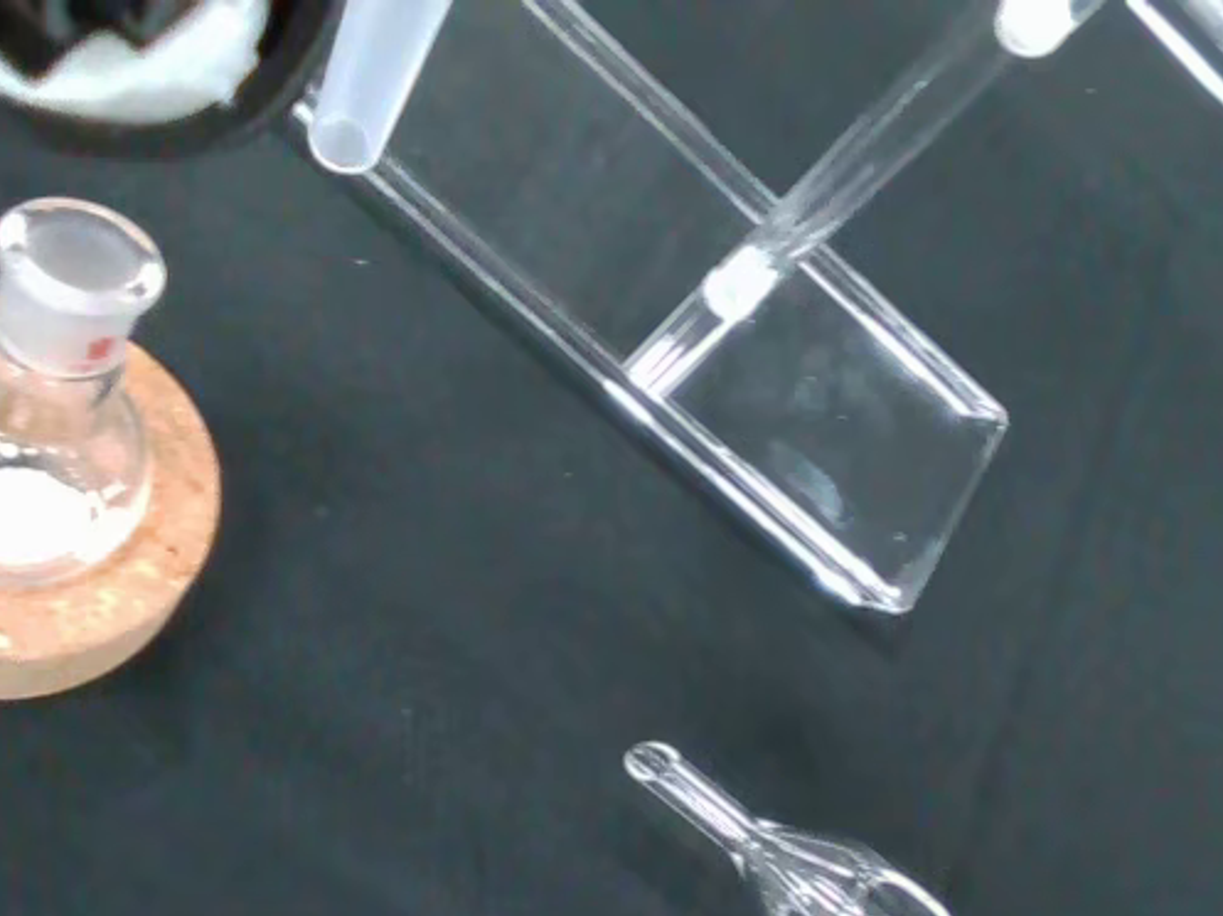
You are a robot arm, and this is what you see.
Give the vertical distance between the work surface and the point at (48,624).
3.2 cm
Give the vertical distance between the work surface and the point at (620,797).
0.0 cm
